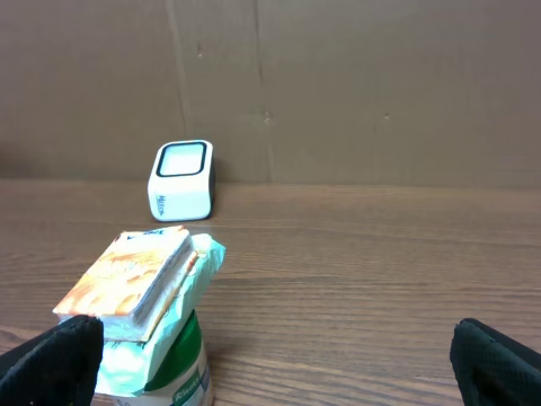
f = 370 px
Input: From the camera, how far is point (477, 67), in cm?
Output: approximately 50.1 cm
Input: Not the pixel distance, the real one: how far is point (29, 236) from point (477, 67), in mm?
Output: approximately 690 mm
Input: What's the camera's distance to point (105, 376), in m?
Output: approximately 0.197 m
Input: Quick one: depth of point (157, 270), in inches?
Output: approximately 8.4 in
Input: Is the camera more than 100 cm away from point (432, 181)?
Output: no
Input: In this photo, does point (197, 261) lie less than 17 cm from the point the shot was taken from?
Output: no
